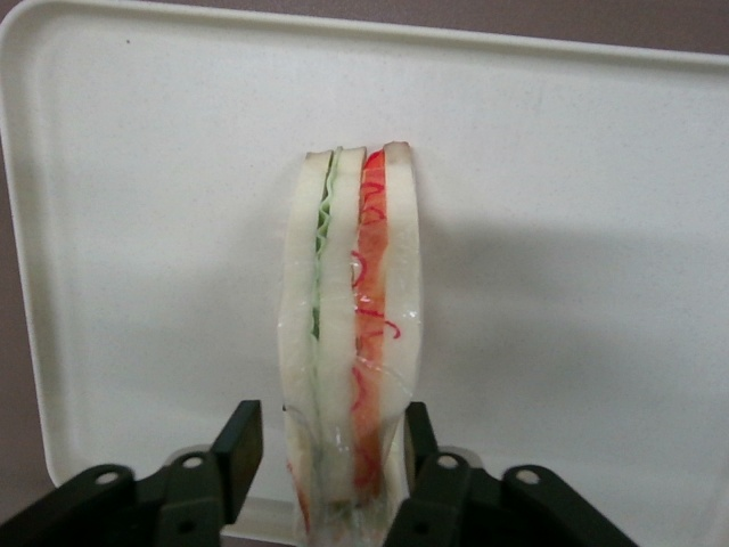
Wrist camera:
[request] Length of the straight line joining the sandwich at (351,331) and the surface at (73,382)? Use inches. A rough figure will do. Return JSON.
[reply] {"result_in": 7}
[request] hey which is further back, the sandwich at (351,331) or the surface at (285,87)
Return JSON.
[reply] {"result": "surface at (285,87)"}
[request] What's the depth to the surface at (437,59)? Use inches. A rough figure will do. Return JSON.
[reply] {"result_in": 7}
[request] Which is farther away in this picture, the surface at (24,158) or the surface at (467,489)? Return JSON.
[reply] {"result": "surface at (24,158)"}
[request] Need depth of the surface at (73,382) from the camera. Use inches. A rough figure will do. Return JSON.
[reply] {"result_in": 10}
